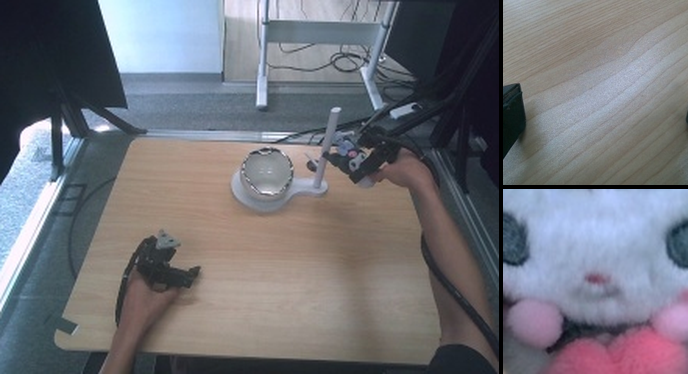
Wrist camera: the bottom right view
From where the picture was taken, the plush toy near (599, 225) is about 68 mm away.
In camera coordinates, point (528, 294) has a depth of 77 mm.
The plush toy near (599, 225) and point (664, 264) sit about 15 mm from each other.
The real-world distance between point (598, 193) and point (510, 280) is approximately 25 mm.
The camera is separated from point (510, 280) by 76 mm.
